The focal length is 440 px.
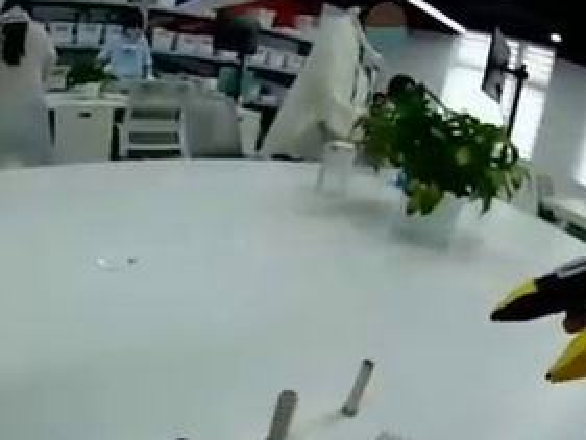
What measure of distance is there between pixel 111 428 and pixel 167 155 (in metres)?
2.876

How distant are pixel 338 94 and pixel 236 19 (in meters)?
2.845

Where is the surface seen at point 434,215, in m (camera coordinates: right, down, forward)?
(0.310, -0.017, 0.937)

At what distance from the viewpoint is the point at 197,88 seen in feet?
9.360

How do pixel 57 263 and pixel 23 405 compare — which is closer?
pixel 23 405

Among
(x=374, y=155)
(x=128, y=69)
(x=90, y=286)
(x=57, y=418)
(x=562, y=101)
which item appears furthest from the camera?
(x=562, y=101)

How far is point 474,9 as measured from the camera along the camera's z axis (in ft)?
17.233

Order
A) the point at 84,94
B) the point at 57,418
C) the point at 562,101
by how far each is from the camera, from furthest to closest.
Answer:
the point at 562,101 → the point at 84,94 → the point at 57,418

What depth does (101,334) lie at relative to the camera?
0.412m

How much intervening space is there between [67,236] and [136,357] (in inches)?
12.78

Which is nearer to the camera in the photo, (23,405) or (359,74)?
(23,405)

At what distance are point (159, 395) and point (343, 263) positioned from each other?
0.437m

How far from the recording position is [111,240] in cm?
64.2

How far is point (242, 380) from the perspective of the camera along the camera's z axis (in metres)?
0.395

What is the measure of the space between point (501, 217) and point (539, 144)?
14.552 ft

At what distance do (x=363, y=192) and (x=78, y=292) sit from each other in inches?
37.63

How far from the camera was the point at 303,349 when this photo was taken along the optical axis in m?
0.468

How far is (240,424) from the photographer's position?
34.0 cm

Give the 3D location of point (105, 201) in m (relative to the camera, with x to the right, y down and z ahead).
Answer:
(-0.364, -0.047, 0.814)

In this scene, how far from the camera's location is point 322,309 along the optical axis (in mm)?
563

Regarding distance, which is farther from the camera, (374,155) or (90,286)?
(374,155)

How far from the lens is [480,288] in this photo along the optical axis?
2.552 feet

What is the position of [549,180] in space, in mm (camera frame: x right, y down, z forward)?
(2202, -440, 3358)
